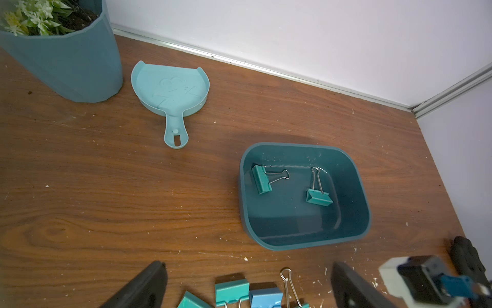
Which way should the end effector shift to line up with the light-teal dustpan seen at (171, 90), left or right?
Left, that's it.
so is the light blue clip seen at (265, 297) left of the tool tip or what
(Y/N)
N.
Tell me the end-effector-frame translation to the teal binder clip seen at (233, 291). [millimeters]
Move the gripper 20 millimeters left, 191 millimeters down and 90 millimeters forward.
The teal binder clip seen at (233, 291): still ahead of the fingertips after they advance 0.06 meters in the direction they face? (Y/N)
Y.
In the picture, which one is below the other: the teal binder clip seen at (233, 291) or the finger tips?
The teal binder clip seen at (233, 291) appears below the finger tips in the picture.
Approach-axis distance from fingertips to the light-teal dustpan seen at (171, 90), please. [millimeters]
317 millimeters more.
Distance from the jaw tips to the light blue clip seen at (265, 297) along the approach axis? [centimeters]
9.0 centimeters.
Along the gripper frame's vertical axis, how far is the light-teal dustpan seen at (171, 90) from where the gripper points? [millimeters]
It's 55 millimeters up in the gripper's frame.
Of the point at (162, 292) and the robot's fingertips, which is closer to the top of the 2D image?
The robot's fingertips are nearer the top of the 2D image than the point at (162, 292).
